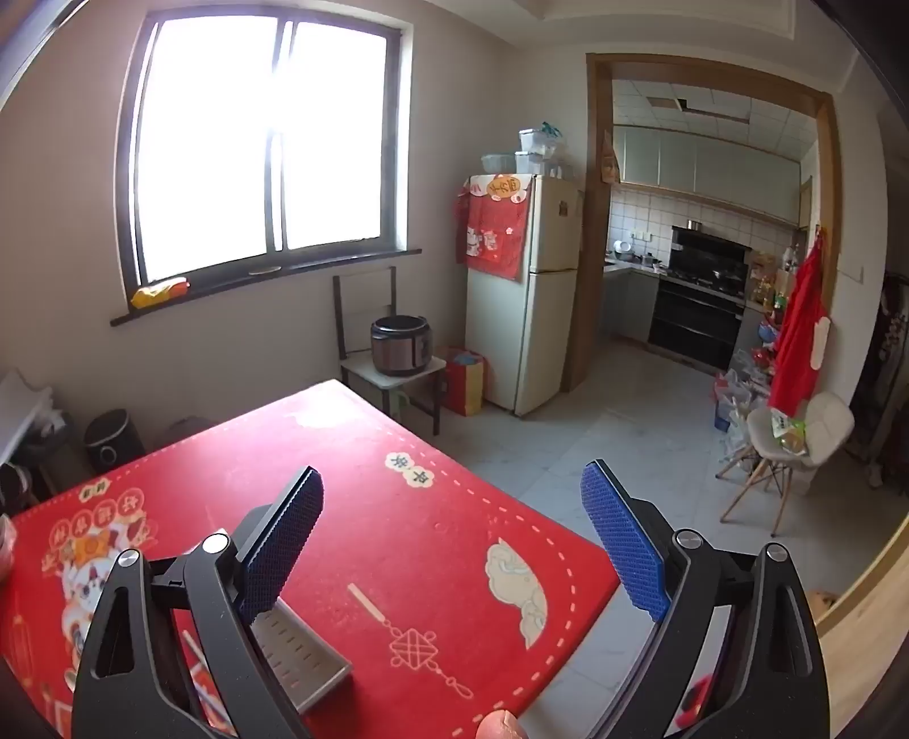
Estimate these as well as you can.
Query: The rice cooker seen at (400, 344) narrower than 20 cm?
Result: Nope
Query: to bring the rice cooker seen at (400, 344) to the tray seen at (307, 659), closer to camera or farther from camera?
Result: closer
Query: To bring the fridge seen at (528, 283) to the tray seen at (307, 659), should the robot move it toward the left or the right side of the image?
Result: left
Query: From the camera's viewpoint, does the tray seen at (307, 659) sit closer or farther than the fridge seen at (528, 283)?
Result: closer
Query: To drag the tray seen at (307, 659) across to the fridge seen at (528, 283), does it go up or down in the image?
Result: up
